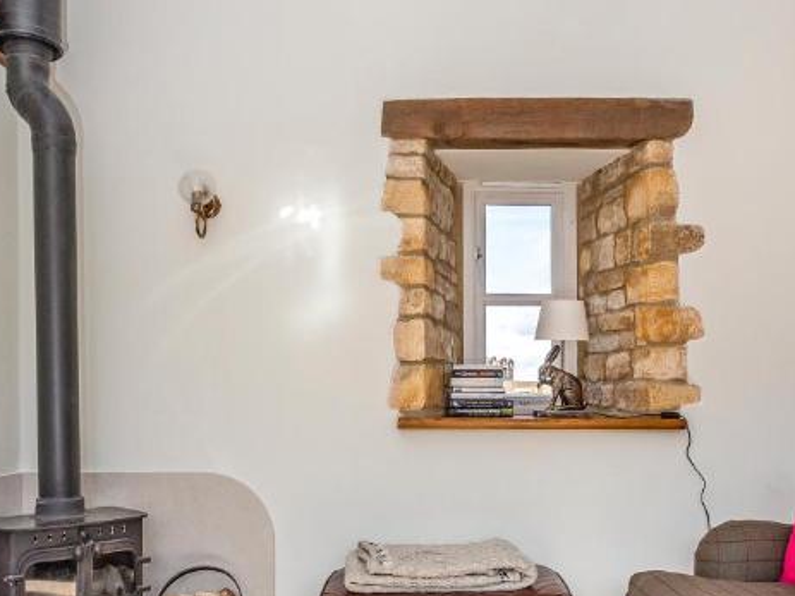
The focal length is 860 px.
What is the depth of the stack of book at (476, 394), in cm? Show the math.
Opposite edges: (446, 401), (512, 401)
Real size ≈ 26.0 cm
Apparent size = 512 − 446 = 66 px
Depth = focal length × real size / apparent size = 860 × 26.0 / 66 = 338.8 cm
